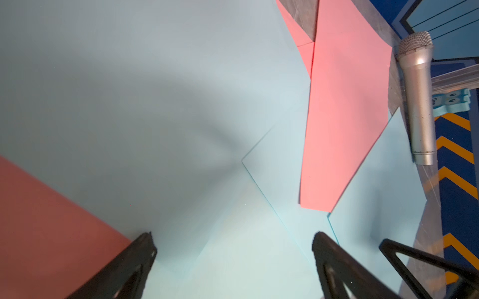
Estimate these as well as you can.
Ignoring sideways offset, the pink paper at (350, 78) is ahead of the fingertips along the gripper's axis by 19.2 centimetres.
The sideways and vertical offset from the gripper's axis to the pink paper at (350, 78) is 16.5 centimetres right and 6.2 centimetres up.
